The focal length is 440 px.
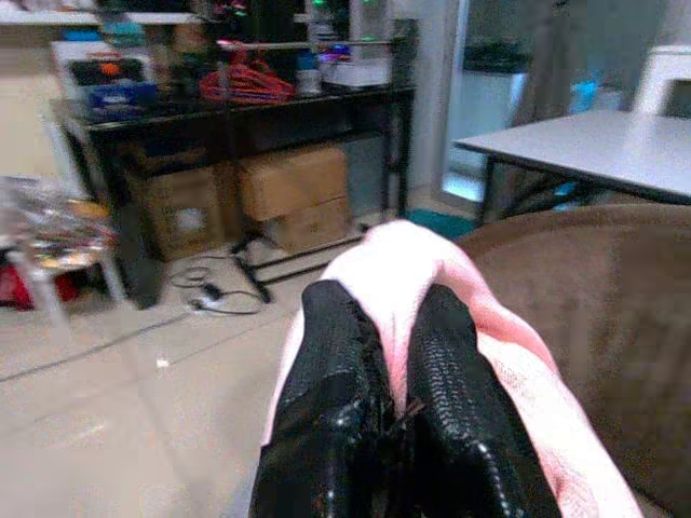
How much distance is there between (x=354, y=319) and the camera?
73 mm

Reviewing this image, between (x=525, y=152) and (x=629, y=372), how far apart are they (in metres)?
0.488

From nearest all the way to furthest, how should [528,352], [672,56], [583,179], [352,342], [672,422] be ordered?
[352,342] → [528,352] → [672,422] → [583,179] → [672,56]

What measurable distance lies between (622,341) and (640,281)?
0.278 feet

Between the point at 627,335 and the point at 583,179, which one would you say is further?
the point at 583,179

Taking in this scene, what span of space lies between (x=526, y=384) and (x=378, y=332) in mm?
53

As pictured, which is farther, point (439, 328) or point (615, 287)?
point (615, 287)

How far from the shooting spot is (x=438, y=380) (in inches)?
2.48

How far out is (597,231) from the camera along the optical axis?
0.634m

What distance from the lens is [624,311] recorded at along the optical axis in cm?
59.3

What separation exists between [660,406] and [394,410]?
2.164 ft

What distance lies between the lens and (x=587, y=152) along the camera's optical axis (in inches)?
35.55

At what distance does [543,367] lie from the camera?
0.369 feet

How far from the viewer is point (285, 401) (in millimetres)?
64

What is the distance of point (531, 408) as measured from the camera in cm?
10.1

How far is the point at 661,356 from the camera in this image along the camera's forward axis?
22.29 inches

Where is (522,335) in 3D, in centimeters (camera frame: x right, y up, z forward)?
(4.8, -2.2, 12.2)

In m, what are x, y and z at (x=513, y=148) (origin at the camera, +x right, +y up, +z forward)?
(0.353, 0.230, 0.939)

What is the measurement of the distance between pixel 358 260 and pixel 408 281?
0.012 metres

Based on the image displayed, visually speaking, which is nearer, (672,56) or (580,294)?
(580,294)

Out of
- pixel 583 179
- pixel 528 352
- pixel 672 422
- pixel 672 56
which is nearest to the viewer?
pixel 528 352

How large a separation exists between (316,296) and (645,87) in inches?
59.61

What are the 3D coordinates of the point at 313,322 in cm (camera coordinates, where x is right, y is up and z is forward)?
(-0.6, -1.1, 7.5)
